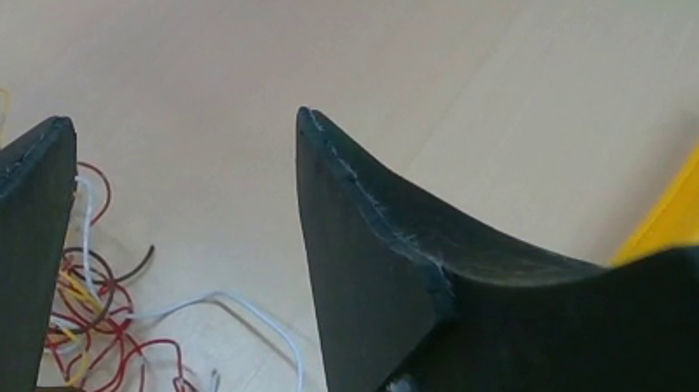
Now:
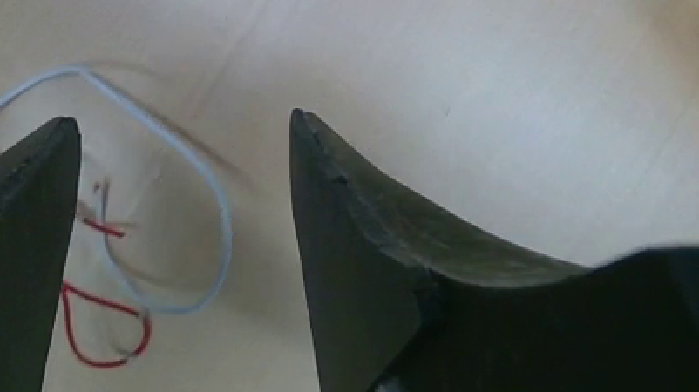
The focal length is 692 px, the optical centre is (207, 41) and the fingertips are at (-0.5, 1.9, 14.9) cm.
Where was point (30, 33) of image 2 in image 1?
[186, 274]
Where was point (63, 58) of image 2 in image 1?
[204, 289]
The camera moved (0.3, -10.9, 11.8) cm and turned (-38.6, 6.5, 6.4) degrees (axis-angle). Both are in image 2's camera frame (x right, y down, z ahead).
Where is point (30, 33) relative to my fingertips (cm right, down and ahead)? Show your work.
In image 1: (186, 274)
Lens distortion: small
Corrected for the turn = (186, 274) rotated by (38.6, -6.5, -6.4) degrees = (103, -205)
Parallax in y = -205 - 33 = -238 px
Pixels from centre = -205 - 41 = -246 px
Depth = (focal length × move down - pixels from centre × move ahead) / parallax = (692 × (-10.9) - (-246) × 11.8) / (-238) = (-7542.8 - (-2902.8)) / (-238) = -4640 / (-238) = 19.5 cm
Right of the camera = (x - centre x) × depth / focal length = (30 - 207) × 19.5 / 692 = -5.0 cm
Down from the camera = (y - centre y) × depth / focal length = (33 - 41) × 19.5 / 692 = -0.2 cm
Offset = (right, down, depth) - fingertips = (-5.0, -0.2, 19.5) - (-0.5, 1.9, 14.9) = (-4.5, -2.1, 4.6) cm
Between the fingers? no
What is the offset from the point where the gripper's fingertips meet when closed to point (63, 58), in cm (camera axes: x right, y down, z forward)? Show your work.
In image 1: (204, 289)
Lens distortion: small
Corrected for the turn = (204, 289) rotated by (38.6, -6.5, -6.4) degrees = (123, -192)
Parallax in y = -192 - 58 = -250 px
Pixels from centre = -192 - 41 = -233 px
Depth = (focal length × move down - pixels from centre × move ahead) / parallax = (692 × (-10.9) - (-233) × 11.8) / (-250) = (-7542.8 - (-2749.4)) / (-250) = -4793.4 / (-250) = 19.2 cm
Right of the camera = (x - centre x) × depth / focal length = (63 - 207) × 19.2 / 692 = -4.0 cm
Down from the camera = (y - centre y) × depth / focal length = (58 - 41) × 19.2 / 692 = 0.5 cm
Offset = (right, down, depth) - fingertips = (-4.0, 0.5, 19.2) - (-0.5, 1.9, 14.9) = (-3.5, -1.4, 4.3) cm
Between the fingers? no
